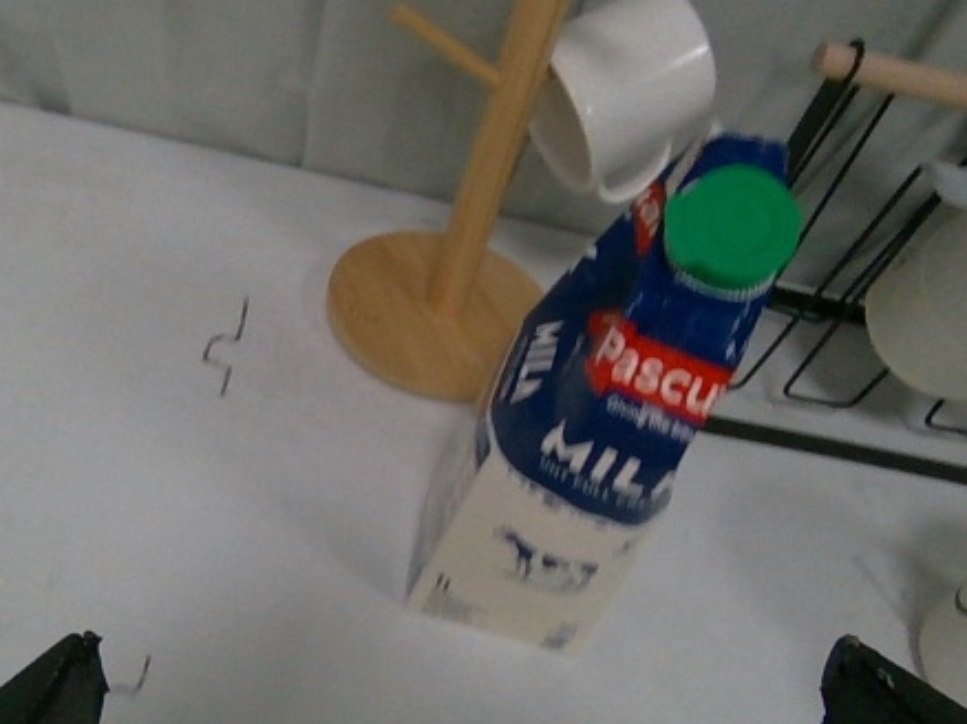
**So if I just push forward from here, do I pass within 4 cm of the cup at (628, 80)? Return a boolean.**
False

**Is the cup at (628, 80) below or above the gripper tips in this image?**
Above

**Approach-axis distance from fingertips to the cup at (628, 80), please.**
32.4 cm

